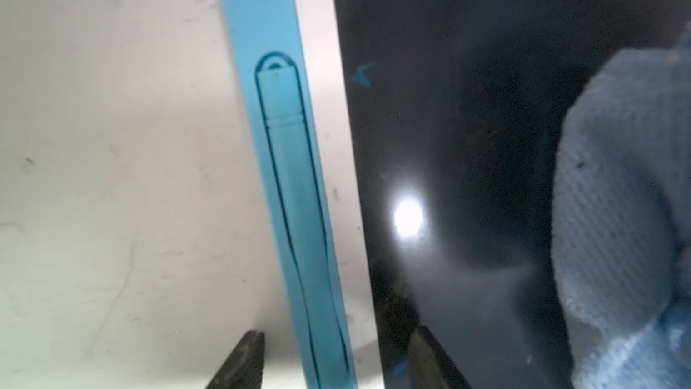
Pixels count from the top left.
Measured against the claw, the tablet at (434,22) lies right.
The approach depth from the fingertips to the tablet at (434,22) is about 0.012 m.
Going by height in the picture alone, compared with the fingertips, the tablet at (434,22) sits higher.
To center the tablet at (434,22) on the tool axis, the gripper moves 0.022 m right and 0.085 m up.
